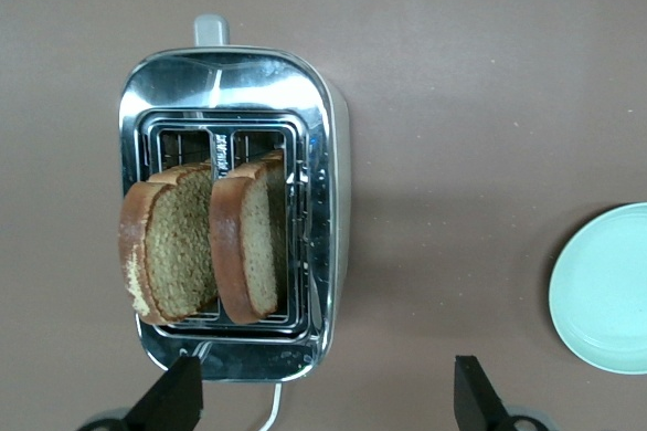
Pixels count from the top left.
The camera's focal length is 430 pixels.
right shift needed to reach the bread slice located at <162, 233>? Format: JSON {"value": false}
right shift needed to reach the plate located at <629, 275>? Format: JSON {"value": true}
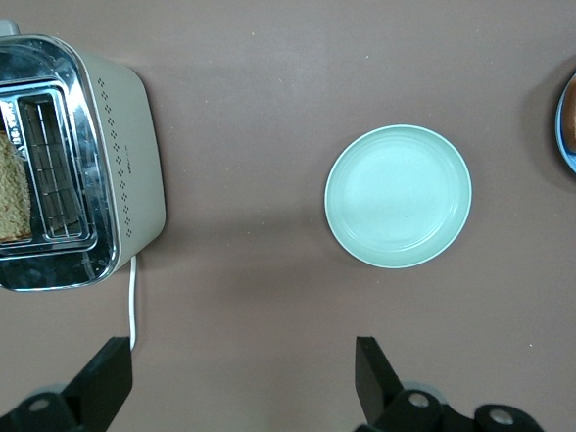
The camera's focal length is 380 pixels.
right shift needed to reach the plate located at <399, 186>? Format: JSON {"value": true}
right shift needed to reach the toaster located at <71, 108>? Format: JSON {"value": false}
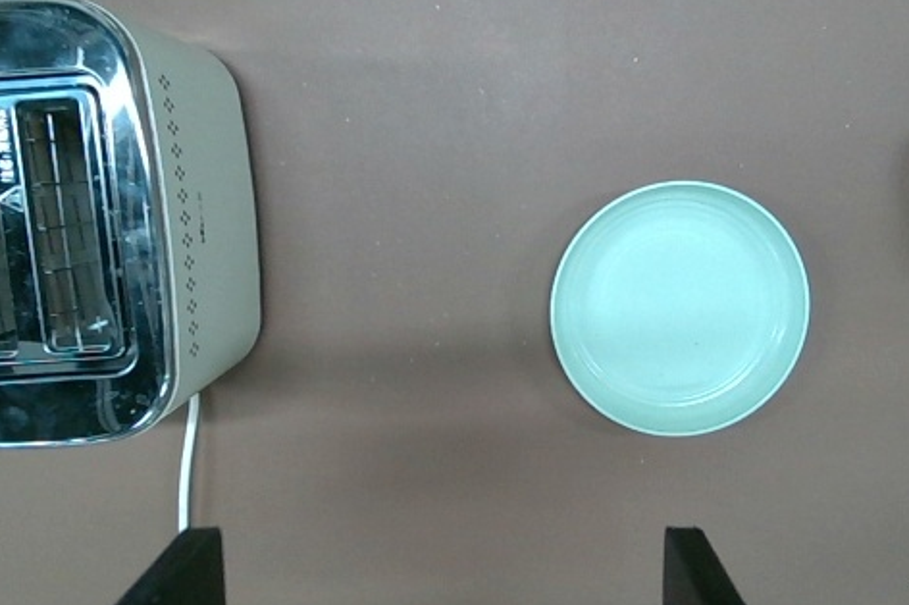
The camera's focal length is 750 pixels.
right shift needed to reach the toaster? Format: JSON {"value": false}
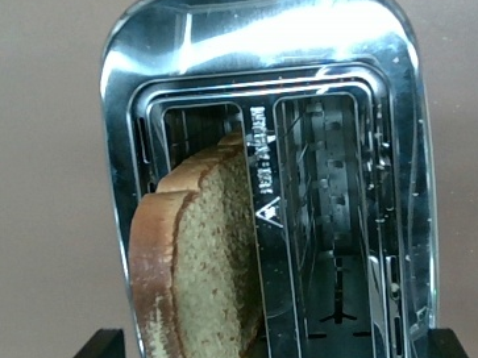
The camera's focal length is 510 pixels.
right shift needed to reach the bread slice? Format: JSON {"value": false}
